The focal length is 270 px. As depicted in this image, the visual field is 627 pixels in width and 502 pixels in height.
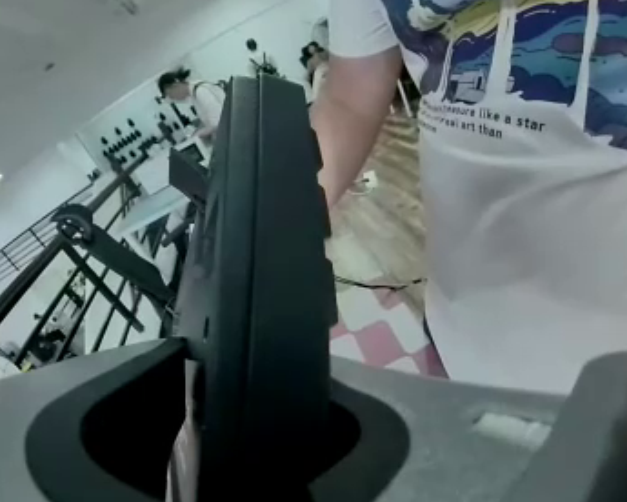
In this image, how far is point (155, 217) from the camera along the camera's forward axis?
1603 mm

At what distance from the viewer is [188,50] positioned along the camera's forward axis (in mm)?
3740

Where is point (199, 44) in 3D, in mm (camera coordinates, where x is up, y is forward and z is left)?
(3746, 3777, 1837)

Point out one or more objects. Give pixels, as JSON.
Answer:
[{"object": "keyboard", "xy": [253, 281]}]

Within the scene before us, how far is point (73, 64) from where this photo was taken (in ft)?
9.245

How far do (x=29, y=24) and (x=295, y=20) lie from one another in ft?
15.122

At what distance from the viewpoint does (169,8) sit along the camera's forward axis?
3252 millimetres

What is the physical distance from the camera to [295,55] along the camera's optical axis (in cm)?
458.7

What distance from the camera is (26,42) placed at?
1.625 m

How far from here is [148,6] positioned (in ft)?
10.077

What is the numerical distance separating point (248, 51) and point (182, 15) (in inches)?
56.40

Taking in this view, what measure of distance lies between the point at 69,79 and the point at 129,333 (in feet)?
15.864

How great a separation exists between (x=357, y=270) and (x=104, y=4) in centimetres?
489.8

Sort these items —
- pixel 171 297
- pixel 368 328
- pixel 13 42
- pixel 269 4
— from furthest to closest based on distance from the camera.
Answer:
pixel 269 4 > pixel 13 42 > pixel 171 297 > pixel 368 328

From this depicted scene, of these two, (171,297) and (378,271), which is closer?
(171,297)

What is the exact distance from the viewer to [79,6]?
1.842 metres

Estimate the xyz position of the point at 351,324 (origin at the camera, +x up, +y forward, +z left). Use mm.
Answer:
(-138, 541, -74)
